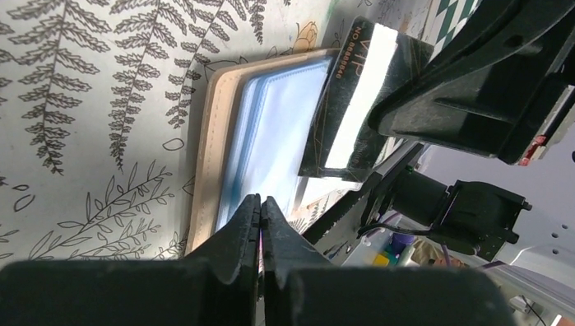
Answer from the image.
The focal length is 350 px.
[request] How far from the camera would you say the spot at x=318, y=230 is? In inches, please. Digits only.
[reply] 13
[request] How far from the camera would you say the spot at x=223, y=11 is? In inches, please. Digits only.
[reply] 4
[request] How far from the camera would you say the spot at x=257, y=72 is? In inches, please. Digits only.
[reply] 5
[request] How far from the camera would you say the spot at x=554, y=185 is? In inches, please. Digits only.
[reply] 27
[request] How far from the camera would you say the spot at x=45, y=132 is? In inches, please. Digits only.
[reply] 3
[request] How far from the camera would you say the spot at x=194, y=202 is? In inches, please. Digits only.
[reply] 5
